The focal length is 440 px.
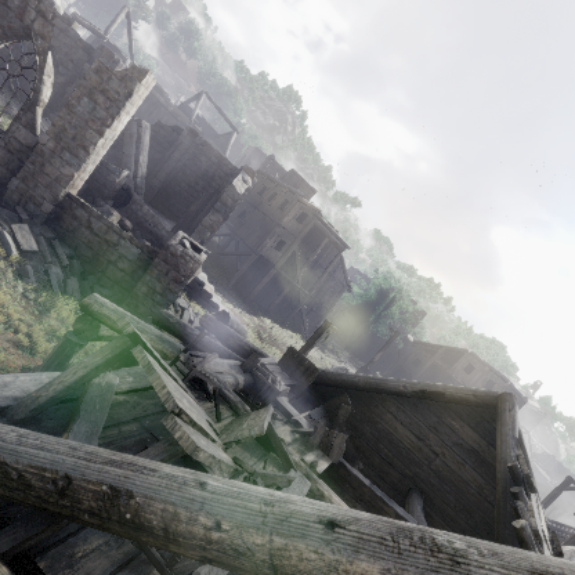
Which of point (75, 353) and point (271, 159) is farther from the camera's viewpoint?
point (271, 159)

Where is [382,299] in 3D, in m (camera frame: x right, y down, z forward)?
(11.80, 1.62, 54.90)

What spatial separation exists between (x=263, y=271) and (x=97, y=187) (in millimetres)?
21372

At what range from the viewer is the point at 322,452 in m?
8.22

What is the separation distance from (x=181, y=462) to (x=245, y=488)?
8.75 ft

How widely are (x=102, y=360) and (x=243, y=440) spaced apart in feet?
6.59

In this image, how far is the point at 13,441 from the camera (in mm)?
2668

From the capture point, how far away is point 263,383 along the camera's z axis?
880cm

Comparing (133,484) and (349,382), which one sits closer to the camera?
(133,484)

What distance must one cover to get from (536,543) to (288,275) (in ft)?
112

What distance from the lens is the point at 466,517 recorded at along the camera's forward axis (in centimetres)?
1006

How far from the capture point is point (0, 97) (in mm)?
23851

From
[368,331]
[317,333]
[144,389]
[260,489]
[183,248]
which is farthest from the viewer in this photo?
[368,331]

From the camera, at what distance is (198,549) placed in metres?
2.12

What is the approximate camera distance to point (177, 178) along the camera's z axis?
33.3 meters

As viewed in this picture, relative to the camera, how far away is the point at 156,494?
2.29 metres

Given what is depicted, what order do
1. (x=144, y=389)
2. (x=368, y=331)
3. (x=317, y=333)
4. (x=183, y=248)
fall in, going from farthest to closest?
(x=368, y=331), (x=317, y=333), (x=183, y=248), (x=144, y=389)

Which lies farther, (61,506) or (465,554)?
(61,506)

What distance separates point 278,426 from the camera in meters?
8.19

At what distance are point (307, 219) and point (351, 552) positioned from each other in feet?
117

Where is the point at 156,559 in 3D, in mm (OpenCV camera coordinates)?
(-950, 1981, 3066)

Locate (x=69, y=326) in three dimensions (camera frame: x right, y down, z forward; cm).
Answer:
(-585, 109, 1191)

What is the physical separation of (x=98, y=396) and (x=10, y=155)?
13020 mm
